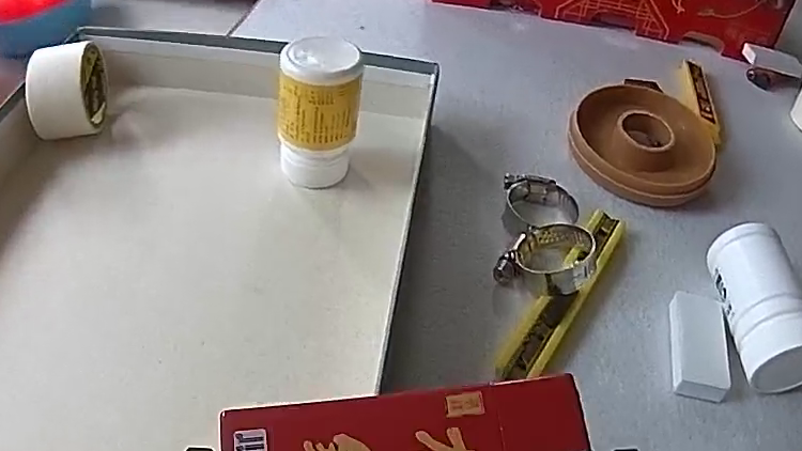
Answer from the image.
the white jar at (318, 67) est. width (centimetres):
3
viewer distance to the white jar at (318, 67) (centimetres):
25
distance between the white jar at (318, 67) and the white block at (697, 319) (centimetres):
19
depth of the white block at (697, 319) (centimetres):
27
